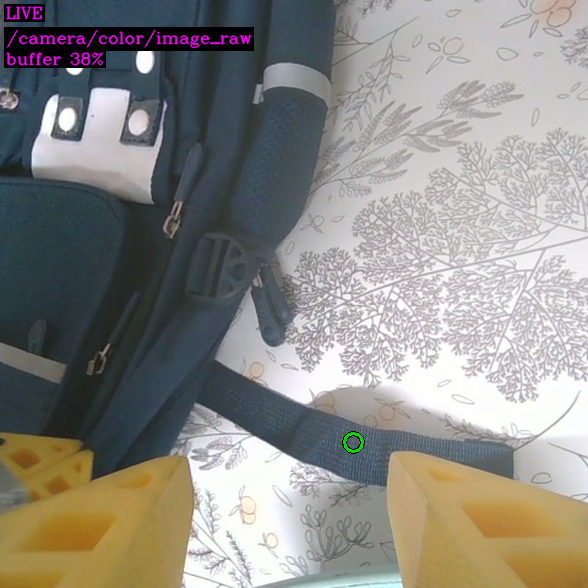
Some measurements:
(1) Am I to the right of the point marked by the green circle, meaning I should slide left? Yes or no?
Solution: no
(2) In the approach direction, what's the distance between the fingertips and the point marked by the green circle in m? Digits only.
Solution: 0.09
